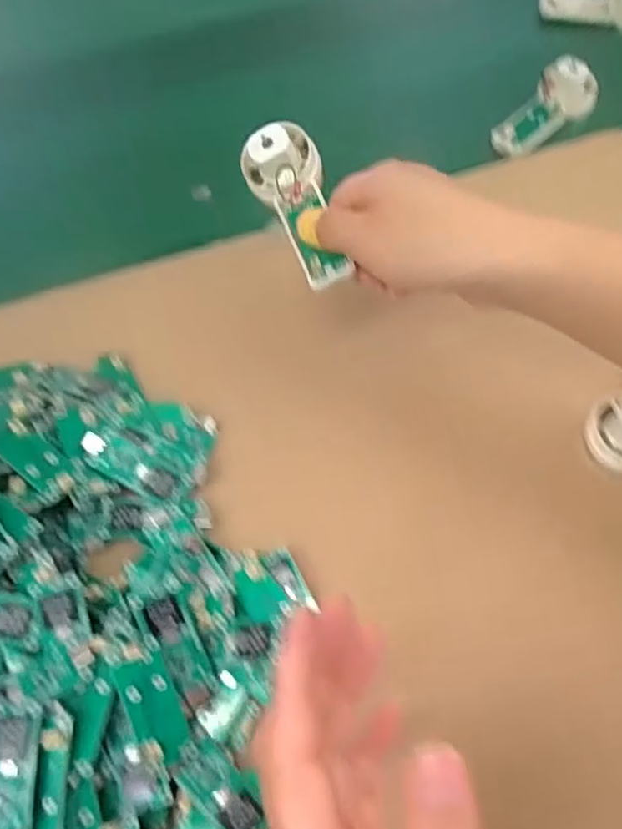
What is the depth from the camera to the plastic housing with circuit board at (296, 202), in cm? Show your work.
Edges: (264, 126), (334, 283)
Actual size parallel to the image plane ≈ 8.7 cm
Apparent size = √((334 - 264)² + (283 - 126)²) = 172 px
Focal length ≈ 660 px
Depth = focal length × actual size / apparent size = 660 × 8.7 / 172 = 33.4 cm
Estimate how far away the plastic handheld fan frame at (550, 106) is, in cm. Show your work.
Edges: (491, 146), (592, 72)
Actual size parallel to the image plane ≈ 8.8 cm
Apparent size = √((592 - 491)² + (146 - 72)²) = 125 px
Depth = focal length × actual size / apparent size = 660 × 8.8 / 125 = 46.5 cm
